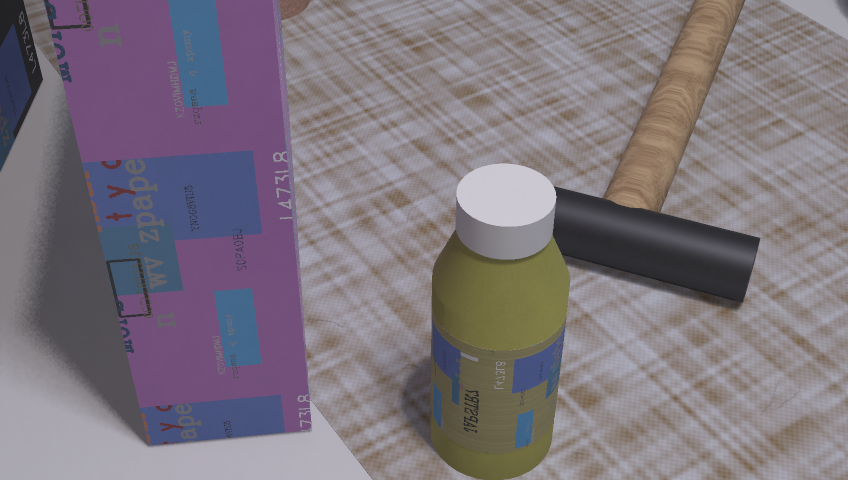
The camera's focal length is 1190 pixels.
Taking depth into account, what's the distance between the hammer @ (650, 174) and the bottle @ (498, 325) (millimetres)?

167 mm

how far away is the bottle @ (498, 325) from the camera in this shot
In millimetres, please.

364 mm

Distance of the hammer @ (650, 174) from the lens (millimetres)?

504 mm

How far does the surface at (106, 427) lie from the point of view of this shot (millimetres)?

432 mm

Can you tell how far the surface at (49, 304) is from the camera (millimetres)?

480 mm

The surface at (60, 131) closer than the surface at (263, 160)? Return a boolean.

false

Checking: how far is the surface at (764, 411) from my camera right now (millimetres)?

439 mm

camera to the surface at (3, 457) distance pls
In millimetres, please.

422 mm

